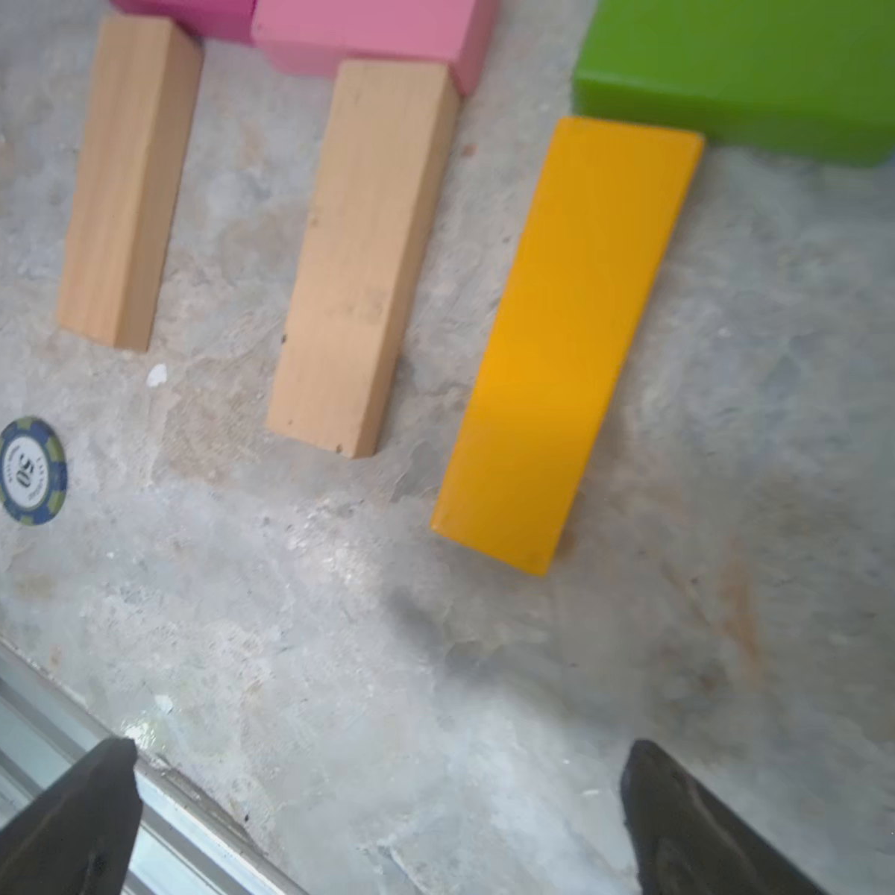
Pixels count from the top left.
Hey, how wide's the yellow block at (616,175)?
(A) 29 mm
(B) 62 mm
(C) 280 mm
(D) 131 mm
(A)
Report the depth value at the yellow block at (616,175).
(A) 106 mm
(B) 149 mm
(A)
